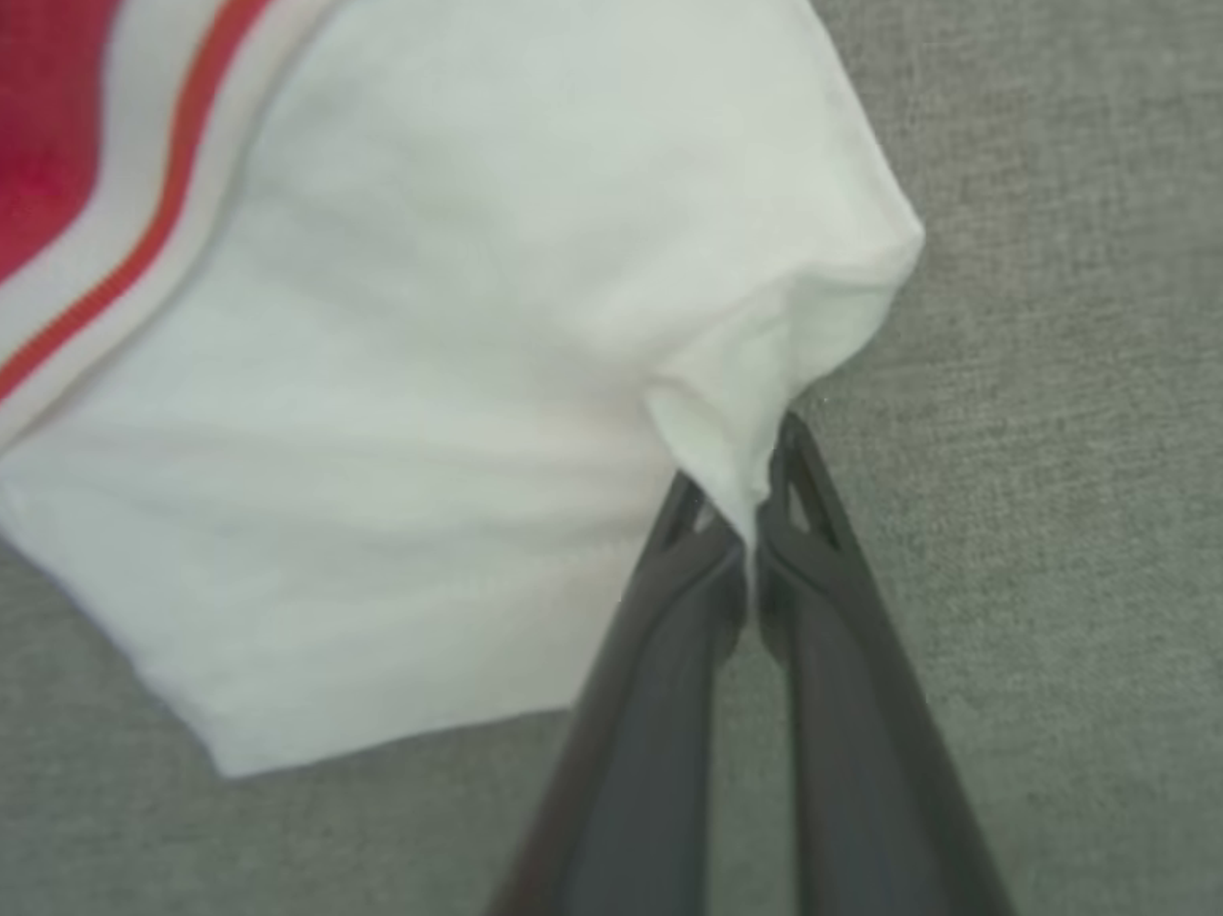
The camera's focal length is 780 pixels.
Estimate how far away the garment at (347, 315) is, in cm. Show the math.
True size ≈ 13.3 cm
Edge pixels: (4, 535), (812, 18)
Apparent size = sqrt((812 - 4)^2 + (535 - 18)^2) = 959 px
Distance = focal length * true size / apparent size = 780 * 13.3 / 959 = 10.8 cm
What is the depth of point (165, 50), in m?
0.10
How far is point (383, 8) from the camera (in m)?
0.10
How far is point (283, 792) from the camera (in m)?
0.11
